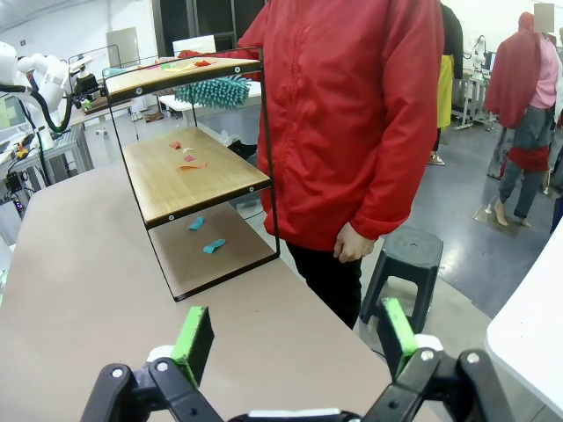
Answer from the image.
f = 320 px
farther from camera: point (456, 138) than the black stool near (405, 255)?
yes
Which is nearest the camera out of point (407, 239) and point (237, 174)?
point (237, 174)
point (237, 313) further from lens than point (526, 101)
no
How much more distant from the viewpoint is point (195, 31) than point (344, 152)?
about 5.57 meters
